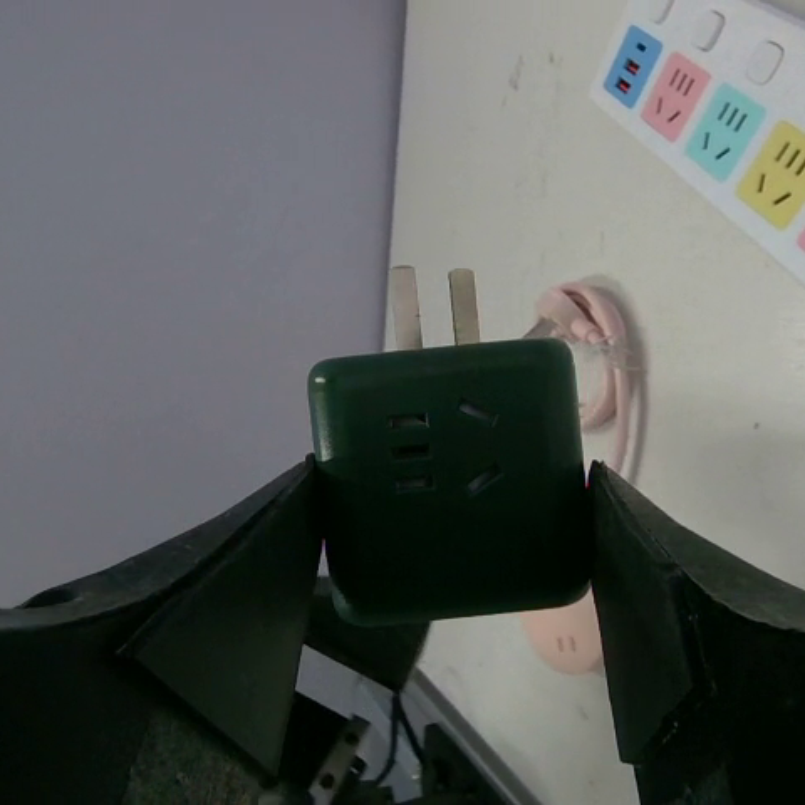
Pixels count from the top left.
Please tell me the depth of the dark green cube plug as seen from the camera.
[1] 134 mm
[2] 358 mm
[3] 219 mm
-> [1] 134 mm
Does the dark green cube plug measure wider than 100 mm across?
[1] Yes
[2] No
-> [2] No
